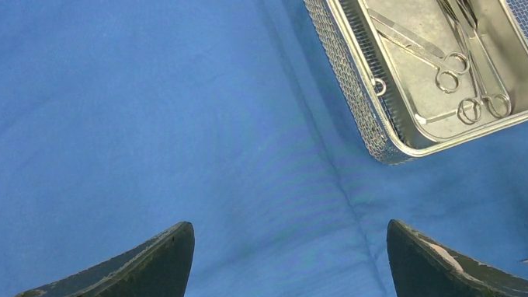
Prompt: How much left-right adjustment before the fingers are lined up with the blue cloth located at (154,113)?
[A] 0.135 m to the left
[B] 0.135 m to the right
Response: A

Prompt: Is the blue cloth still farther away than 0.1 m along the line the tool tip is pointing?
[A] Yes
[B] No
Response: A

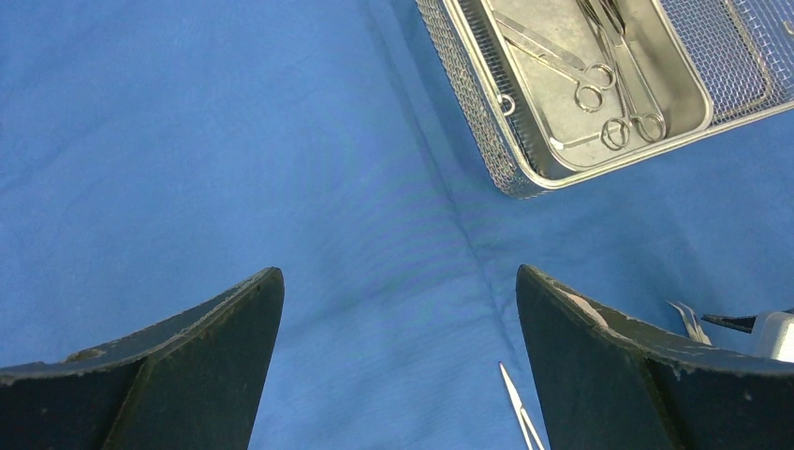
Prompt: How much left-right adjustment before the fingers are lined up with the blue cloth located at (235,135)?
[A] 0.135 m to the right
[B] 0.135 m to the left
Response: B

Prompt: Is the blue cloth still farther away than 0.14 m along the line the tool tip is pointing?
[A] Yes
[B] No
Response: A

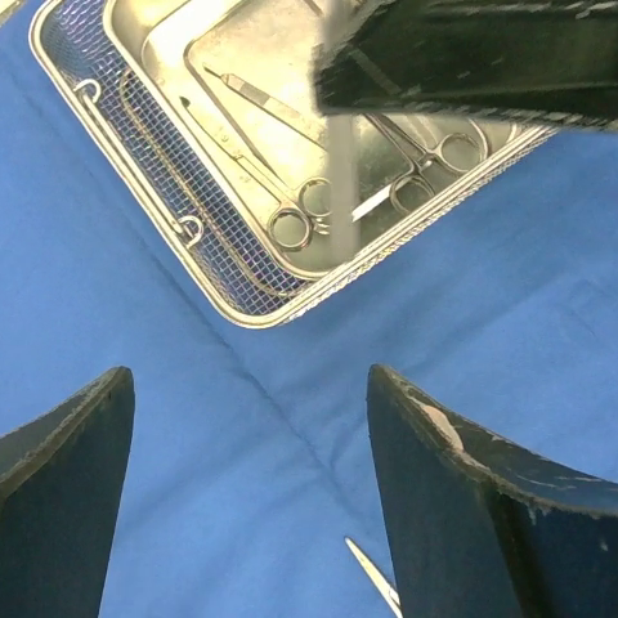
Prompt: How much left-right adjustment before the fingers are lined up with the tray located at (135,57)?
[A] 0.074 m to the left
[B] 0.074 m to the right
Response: A

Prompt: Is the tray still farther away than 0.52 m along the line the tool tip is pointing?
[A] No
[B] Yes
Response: A

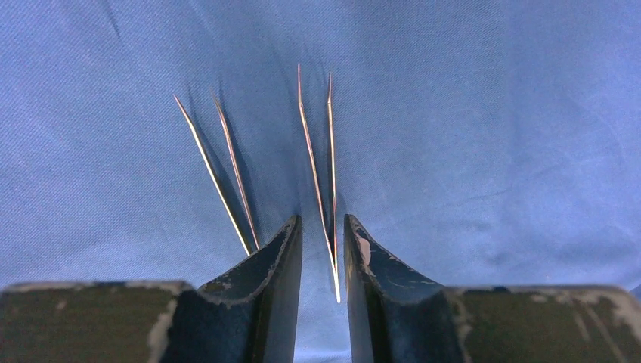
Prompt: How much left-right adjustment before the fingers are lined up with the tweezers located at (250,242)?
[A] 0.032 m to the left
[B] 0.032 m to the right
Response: A

